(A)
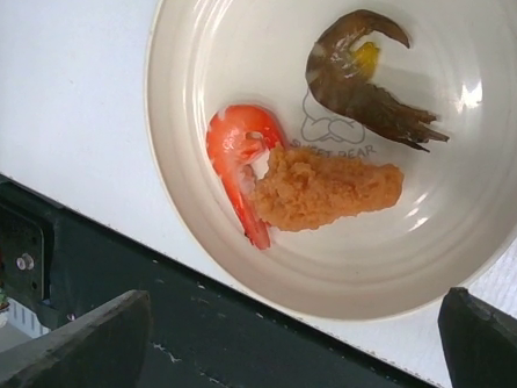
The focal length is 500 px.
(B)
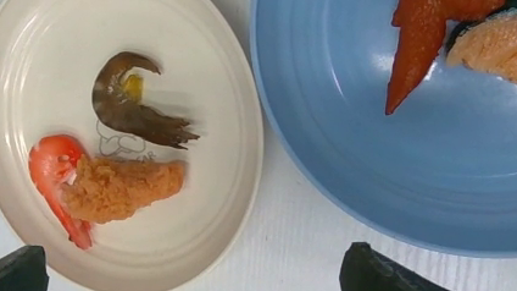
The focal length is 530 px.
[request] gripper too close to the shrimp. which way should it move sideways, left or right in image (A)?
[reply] left
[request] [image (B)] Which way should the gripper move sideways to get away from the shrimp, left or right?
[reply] right
